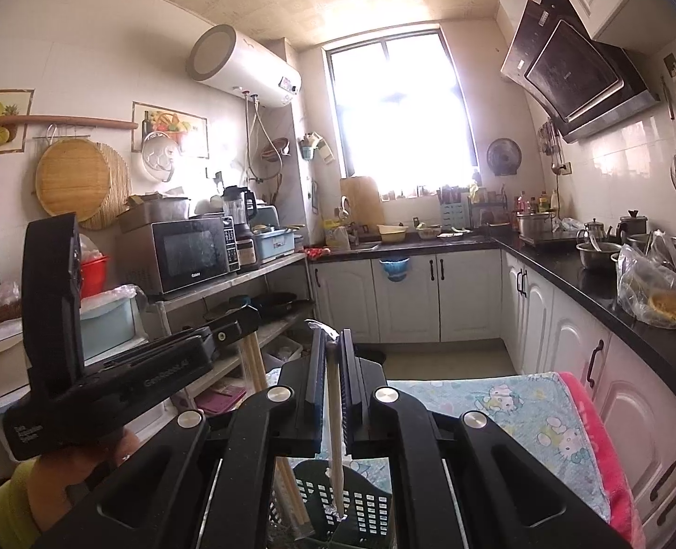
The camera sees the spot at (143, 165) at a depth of 3.6 ft.
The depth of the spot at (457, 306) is 5.5 ft.
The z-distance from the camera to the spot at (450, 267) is 5.4 ft.
